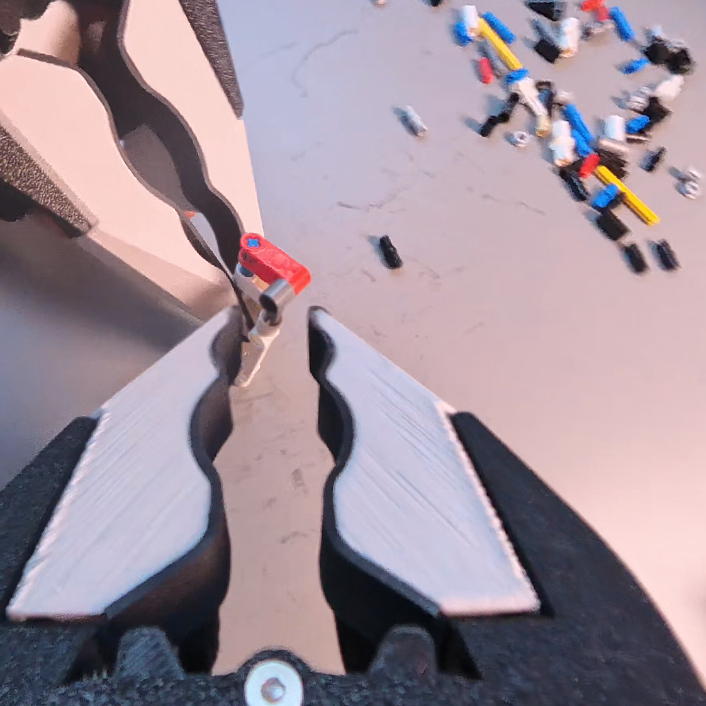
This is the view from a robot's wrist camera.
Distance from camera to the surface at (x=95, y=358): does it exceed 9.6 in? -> no
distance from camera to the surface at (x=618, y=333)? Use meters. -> I'd estimate 0.26 m.
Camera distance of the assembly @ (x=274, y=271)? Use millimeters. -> It's about 145 mm away.
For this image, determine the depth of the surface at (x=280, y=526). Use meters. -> Roughly 0.19 m.
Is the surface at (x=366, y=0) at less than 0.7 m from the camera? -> yes
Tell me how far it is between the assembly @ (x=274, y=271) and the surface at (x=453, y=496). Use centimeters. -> They're about 9 cm apart.
